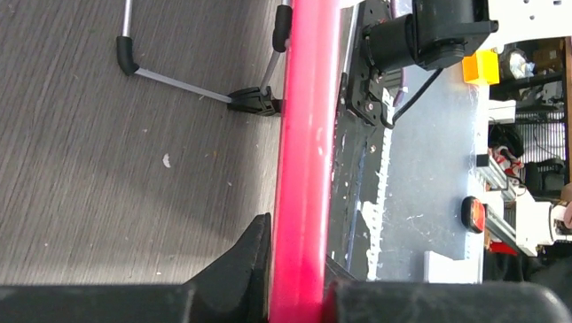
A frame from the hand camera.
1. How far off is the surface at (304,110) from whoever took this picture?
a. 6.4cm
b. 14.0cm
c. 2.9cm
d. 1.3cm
a. 6.4cm
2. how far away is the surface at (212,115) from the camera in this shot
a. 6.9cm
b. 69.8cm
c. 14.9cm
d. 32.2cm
d. 32.2cm
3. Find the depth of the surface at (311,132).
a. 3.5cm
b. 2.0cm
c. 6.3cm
c. 6.3cm
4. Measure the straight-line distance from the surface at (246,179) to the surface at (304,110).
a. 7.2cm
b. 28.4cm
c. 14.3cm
b. 28.4cm
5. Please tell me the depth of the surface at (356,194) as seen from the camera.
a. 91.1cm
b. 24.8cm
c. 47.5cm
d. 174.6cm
c. 47.5cm
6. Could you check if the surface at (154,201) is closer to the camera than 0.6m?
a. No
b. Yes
b. Yes
